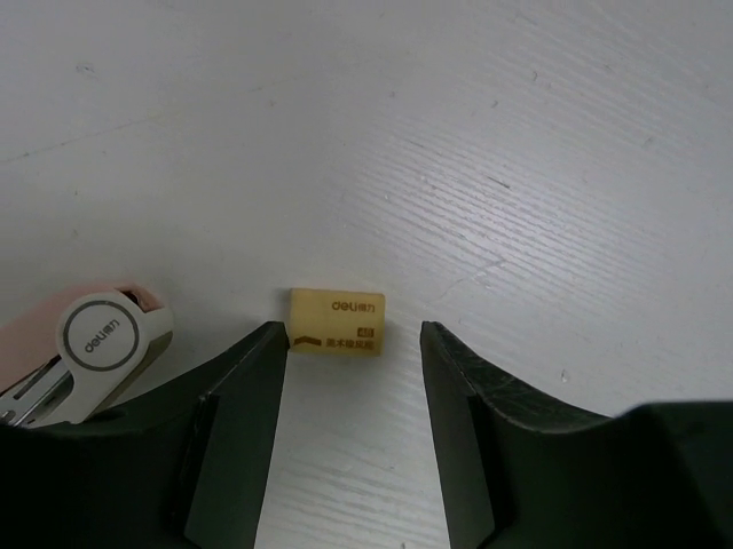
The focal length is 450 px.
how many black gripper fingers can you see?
two
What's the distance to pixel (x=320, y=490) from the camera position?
about 0.169 m
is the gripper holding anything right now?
no, its jaws are still open
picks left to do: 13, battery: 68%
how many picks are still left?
there are 13 picks left to do.
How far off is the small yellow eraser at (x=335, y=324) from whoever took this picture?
about 0.153 m
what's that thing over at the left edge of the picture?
it's a pink and white gadget with a round badge on its end, maybe a stapler or a cutter.
